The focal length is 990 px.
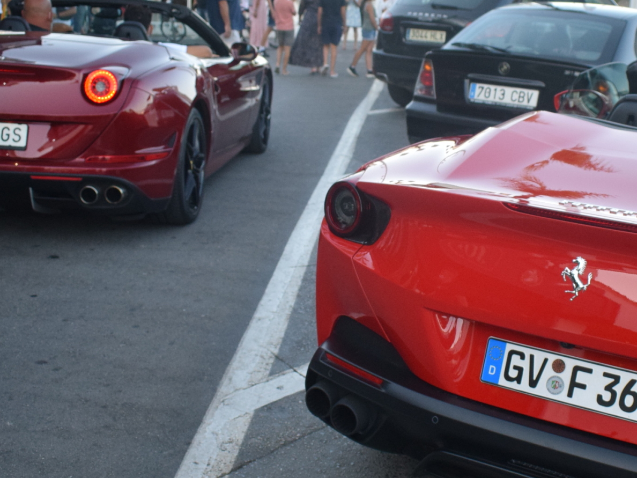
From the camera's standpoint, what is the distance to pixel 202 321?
4543mm

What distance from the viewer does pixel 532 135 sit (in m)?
3.10

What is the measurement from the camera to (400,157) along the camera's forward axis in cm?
300

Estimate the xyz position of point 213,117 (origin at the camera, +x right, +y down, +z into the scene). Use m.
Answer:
(-0.68, -0.79, 6.55)

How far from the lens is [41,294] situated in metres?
4.84

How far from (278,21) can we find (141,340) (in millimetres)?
14449

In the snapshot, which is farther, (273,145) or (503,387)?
(273,145)

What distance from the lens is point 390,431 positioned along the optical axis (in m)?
2.62

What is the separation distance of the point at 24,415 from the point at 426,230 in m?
1.72

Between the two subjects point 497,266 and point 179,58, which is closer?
point 497,266

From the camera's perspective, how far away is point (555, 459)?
2.25 m

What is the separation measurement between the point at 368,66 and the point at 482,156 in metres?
16.9

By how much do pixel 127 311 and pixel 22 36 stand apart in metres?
2.17

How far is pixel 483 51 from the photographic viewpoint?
769 centimetres

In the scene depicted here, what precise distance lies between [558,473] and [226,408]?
1.61 metres

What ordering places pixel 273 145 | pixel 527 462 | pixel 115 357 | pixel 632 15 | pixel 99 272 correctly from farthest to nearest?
pixel 273 145 → pixel 632 15 → pixel 99 272 → pixel 115 357 → pixel 527 462

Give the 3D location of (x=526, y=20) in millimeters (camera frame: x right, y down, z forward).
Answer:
(1696, -1785, 7963)

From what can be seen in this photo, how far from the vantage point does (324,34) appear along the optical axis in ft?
55.5

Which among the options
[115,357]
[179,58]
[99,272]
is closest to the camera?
[115,357]

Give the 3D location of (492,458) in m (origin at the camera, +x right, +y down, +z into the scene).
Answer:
(0.42, 0.53, 2.38)

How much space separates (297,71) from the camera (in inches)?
713

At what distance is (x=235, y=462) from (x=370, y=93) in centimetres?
1166

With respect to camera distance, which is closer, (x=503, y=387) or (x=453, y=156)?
(x=503, y=387)
